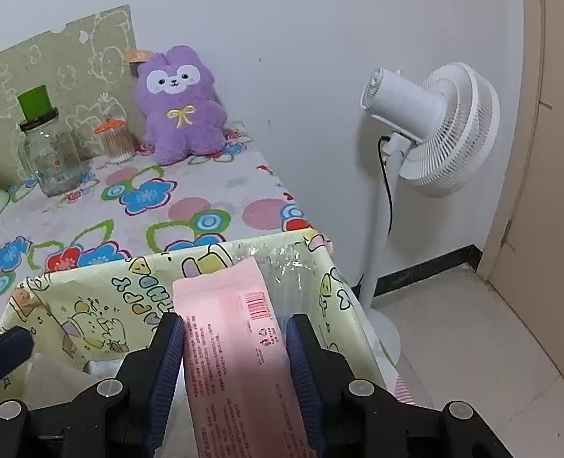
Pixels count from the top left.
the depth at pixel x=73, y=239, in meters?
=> 0.376 m
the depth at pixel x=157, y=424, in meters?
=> 0.069 m
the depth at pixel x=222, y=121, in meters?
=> 0.540 m
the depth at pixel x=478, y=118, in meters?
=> 0.497 m
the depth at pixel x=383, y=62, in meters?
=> 0.690 m
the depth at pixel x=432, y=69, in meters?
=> 0.734 m
